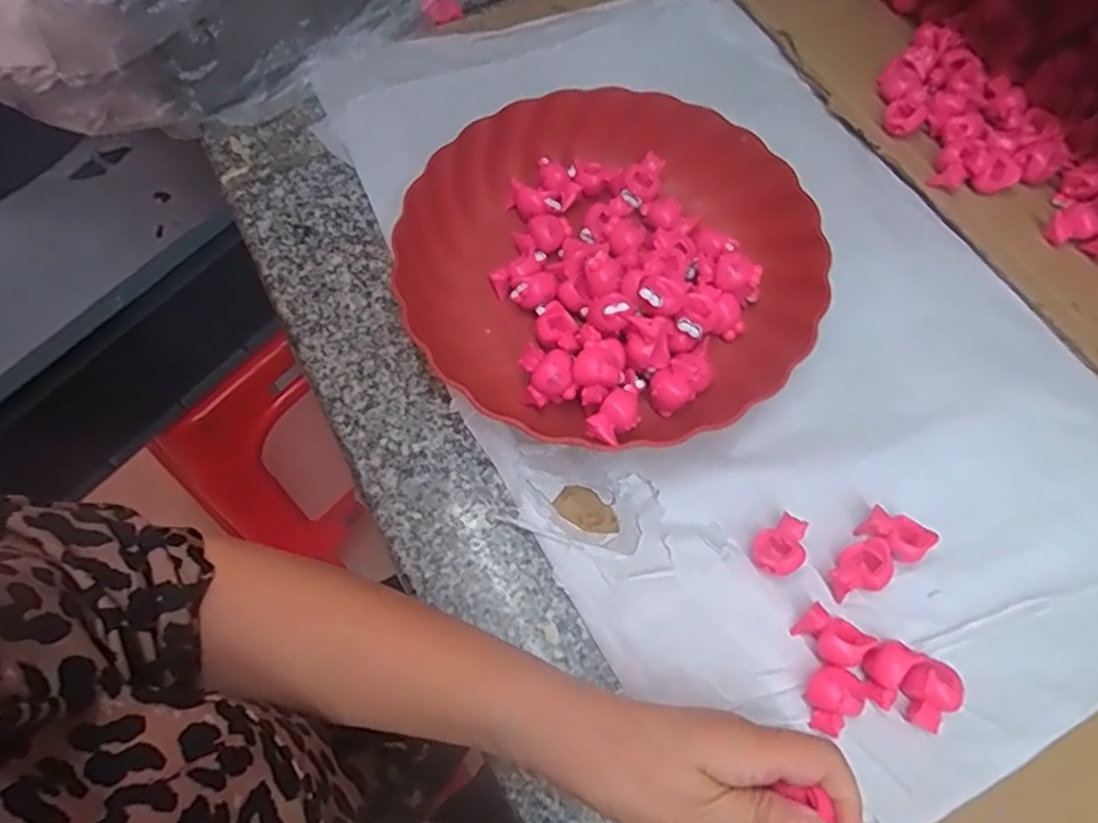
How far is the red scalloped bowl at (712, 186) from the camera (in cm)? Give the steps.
Opposite edges: (391, 270), (830, 270)
Physical span ~ 26.5 cm
Span in pixels = 830 - 391 = 439 px
Focal length ~ 700 px
Depth = focal length * physical span / span in pixels = 700 * 26.5 / 439 = 42.3 cm
